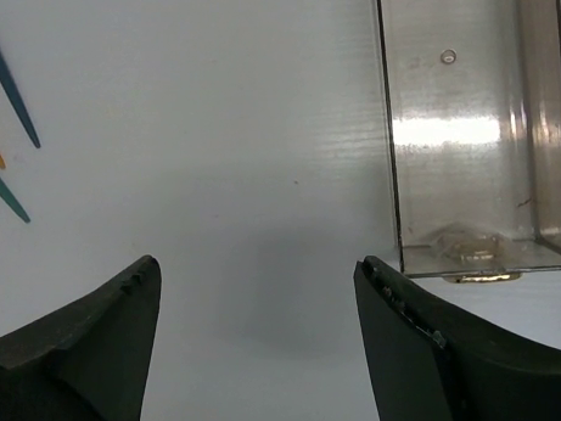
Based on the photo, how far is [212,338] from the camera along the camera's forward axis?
0.314m

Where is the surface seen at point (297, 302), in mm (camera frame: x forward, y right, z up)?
(301, 10, -57)

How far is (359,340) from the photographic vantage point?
296mm

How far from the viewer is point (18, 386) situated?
0.062m

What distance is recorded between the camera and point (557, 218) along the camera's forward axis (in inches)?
10.43

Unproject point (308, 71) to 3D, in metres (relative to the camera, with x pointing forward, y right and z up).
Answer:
(0.286, 0.017, 0.084)

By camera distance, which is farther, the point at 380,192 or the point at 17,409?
the point at 380,192

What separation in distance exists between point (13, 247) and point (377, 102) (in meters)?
0.270

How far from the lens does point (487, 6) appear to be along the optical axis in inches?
10.38

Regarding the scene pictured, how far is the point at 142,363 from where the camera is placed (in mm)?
126

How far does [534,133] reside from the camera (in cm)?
26.5

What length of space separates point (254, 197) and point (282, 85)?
7.1cm

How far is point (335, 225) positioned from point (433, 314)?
19.7 cm

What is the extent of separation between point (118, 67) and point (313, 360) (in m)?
0.227

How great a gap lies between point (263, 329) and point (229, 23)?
0.193 meters

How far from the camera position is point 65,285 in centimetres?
33.1

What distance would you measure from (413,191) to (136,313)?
0.201m

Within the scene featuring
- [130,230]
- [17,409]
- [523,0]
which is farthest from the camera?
[130,230]

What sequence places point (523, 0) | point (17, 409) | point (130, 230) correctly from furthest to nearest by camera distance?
point (130, 230)
point (523, 0)
point (17, 409)

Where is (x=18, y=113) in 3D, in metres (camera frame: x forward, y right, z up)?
(0.322, -0.182, 0.067)

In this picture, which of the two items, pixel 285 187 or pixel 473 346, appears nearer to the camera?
pixel 473 346

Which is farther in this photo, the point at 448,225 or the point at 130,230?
the point at 130,230

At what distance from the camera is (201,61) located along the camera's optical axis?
297 millimetres
